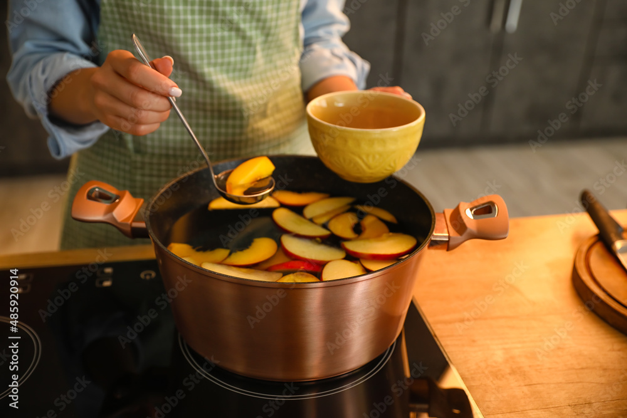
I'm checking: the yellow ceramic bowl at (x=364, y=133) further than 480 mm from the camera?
yes

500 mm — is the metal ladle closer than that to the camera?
no

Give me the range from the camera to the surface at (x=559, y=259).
822 mm

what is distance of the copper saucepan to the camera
595 mm

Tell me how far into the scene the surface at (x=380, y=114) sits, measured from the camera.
774 mm

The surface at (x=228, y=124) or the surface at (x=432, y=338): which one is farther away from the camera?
the surface at (x=228, y=124)

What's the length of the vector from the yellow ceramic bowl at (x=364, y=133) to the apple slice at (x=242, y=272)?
171 mm

